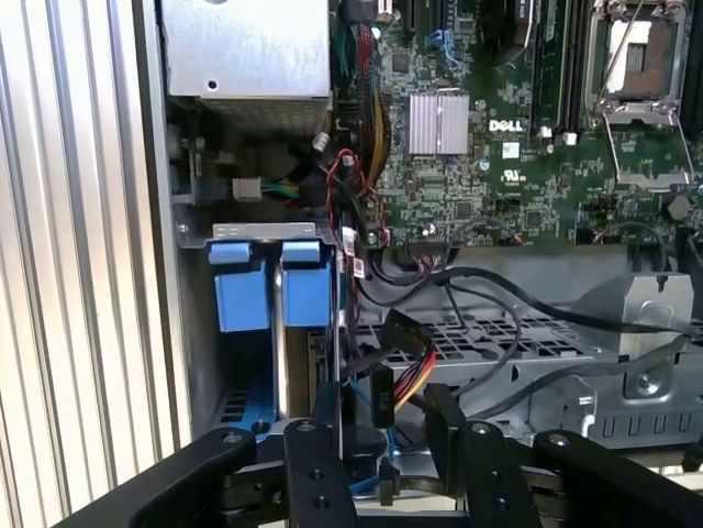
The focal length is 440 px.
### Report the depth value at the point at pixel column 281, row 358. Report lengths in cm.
Roughly 20.8 cm from the viewpoint.

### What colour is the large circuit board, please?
The circuit board is green.

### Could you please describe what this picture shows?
A black gripper reaches into a Dell computer, with a green circuit board, blue plastic parts, a metal frame and a tangle of cables in view.

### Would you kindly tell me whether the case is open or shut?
It is open.

